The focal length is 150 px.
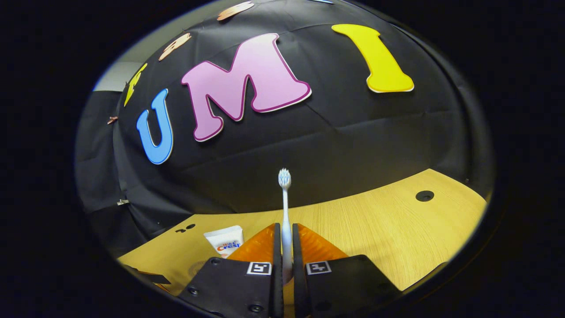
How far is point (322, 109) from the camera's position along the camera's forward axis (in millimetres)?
299

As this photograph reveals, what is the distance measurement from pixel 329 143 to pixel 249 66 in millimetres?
313

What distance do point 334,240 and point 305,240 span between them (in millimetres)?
184

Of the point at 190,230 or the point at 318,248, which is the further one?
the point at 190,230

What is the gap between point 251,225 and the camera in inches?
15.90

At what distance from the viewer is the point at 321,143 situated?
33.4 cm

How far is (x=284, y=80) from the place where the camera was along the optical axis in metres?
0.284

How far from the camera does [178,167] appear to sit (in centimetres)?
44.8

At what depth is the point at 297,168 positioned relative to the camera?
1.230 feet

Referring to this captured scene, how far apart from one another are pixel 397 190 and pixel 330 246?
34.3cm

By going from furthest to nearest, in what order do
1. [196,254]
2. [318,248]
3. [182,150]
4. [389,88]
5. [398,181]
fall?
[182,150] → [398,181] → [196,254] → [389,88] → [318,248]

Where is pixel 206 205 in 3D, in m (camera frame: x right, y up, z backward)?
(-0.334, -0.210, -0.526)

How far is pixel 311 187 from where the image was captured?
39.5cm

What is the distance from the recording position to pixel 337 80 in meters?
0.262

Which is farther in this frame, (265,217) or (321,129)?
(265,217)

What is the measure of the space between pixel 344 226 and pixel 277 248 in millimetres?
238

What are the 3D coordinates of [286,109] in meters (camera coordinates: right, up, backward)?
(0.008, 0.142, -0.312)

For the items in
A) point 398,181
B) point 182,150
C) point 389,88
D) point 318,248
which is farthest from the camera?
point 182,150

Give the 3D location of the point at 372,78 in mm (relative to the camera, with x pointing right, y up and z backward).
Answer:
(219, 235, -234)

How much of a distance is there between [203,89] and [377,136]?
0.505 metres

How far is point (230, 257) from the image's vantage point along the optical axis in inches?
2.88

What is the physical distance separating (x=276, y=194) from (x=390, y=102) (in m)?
0.446
